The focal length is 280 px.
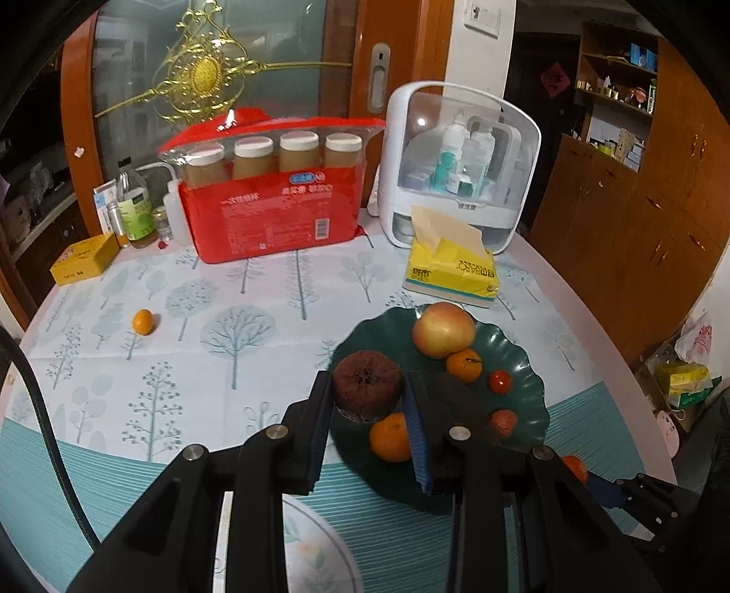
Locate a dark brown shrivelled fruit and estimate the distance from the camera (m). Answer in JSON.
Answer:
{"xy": [367, 389], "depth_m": 0.106}

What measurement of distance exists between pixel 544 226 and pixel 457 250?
196.1 centimetres

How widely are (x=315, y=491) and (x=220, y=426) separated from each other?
0.115 m

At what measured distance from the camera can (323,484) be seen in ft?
0.697

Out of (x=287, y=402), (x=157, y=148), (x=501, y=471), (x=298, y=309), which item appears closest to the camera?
(x=501, y=471)

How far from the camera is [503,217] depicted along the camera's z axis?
42.9cm

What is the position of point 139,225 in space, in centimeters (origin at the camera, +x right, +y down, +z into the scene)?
(-46.0, -17.3, 42.1)

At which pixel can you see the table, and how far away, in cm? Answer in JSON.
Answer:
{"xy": [191, 365], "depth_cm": 28.4}

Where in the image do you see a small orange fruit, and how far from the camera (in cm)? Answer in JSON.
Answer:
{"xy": [142, 321], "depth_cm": 29.1}

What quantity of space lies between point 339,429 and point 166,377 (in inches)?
8.56

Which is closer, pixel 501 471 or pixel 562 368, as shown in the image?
pixel 501 471

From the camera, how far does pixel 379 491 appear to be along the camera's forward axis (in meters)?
0.189

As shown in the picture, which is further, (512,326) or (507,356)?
(512,326)

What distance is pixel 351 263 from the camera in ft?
1.466

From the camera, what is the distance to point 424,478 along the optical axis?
2.50 inches

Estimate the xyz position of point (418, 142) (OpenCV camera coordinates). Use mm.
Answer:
(87, -265, 384)

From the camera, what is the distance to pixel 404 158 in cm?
37.9

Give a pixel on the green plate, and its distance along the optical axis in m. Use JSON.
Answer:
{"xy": [522, 386], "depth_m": 0.281}

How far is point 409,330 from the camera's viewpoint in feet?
1.094

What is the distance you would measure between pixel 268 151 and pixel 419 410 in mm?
375

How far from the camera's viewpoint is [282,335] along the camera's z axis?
331mm
